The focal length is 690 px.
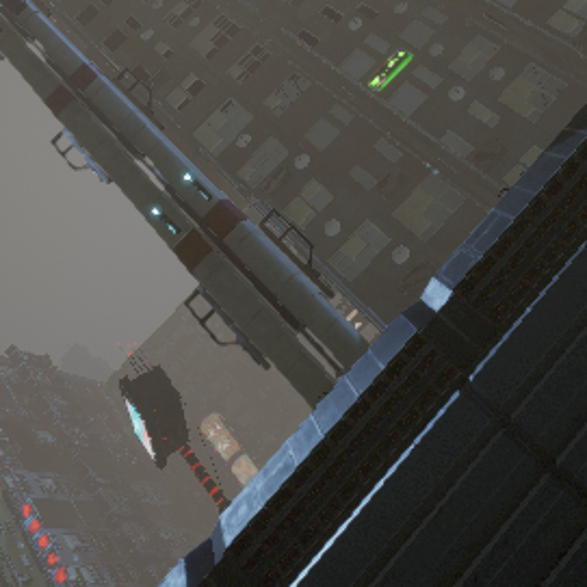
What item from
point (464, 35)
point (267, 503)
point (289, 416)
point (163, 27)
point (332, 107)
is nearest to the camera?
point (267, 503)

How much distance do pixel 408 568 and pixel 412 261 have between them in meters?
13.5

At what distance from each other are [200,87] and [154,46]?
4045mm

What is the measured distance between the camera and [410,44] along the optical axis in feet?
86.3

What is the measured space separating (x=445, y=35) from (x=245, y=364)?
191 ft

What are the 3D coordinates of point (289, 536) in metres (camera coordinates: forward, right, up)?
(12.99, 0.05, -4.03)

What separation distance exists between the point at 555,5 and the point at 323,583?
21573mm

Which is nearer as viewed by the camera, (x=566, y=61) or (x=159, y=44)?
(x=566, y=61)

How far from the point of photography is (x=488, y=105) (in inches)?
945

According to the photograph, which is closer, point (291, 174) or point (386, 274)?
point (386, 274)

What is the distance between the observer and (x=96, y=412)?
86938 mm

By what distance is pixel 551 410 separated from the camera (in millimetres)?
11067

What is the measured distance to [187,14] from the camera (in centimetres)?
3486

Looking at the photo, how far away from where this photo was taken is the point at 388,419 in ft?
41.8

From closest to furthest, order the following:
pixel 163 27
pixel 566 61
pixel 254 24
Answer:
pixel 566 61
pixel 254 24
pixel 163 27

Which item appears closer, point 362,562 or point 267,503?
point 362,562

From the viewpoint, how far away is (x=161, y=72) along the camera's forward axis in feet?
103

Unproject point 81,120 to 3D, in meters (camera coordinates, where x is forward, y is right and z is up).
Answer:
(24.63, -7.13, 6.08)

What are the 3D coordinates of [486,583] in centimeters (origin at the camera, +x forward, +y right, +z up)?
(1090, 295, -424)

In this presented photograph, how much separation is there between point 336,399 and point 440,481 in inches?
110

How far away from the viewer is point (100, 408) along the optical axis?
285 feet

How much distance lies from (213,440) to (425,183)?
6117 centimetres

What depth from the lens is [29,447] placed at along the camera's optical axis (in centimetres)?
6990
